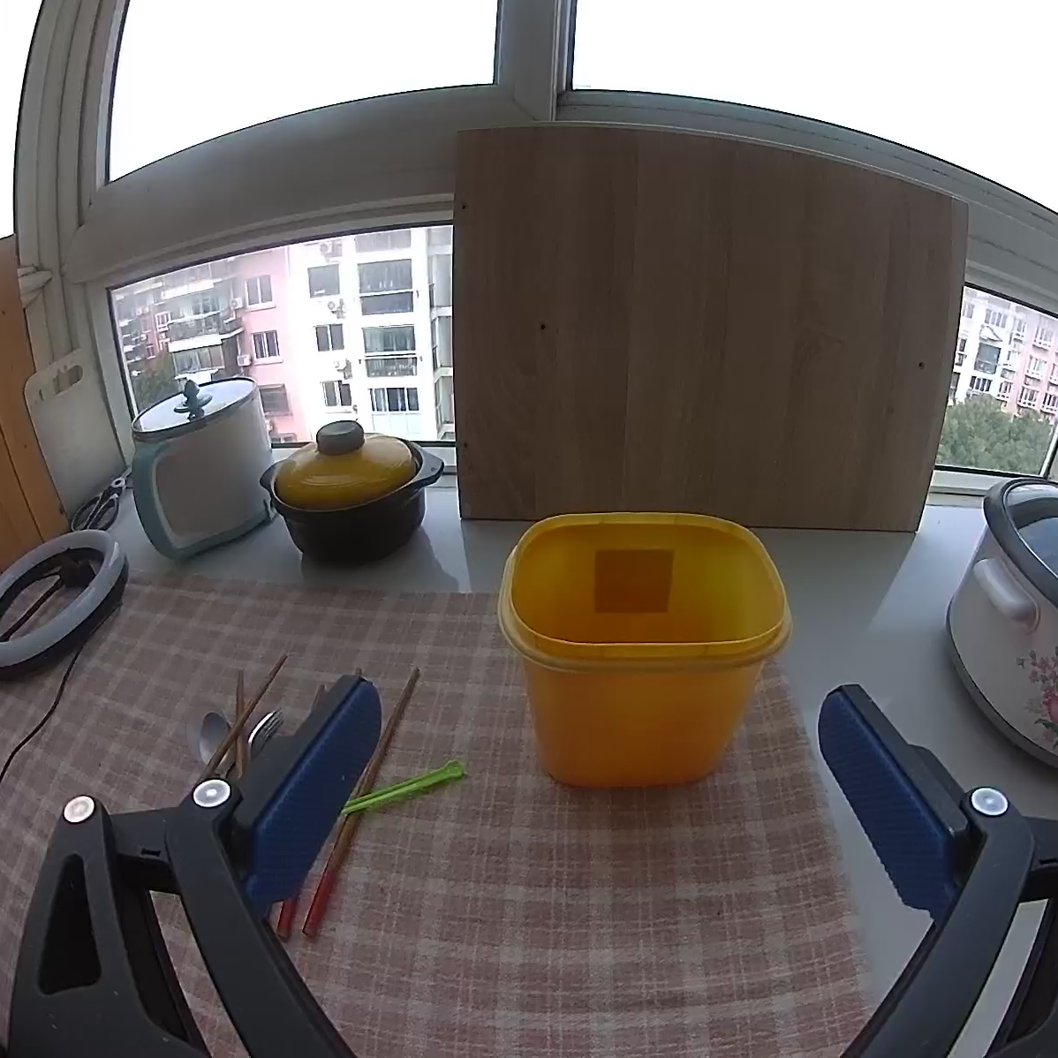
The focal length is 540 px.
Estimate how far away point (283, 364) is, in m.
0.620
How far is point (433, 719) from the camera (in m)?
0.357
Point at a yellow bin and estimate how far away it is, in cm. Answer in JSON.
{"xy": [645, 648], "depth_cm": 23.4}
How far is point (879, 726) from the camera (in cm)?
8.9
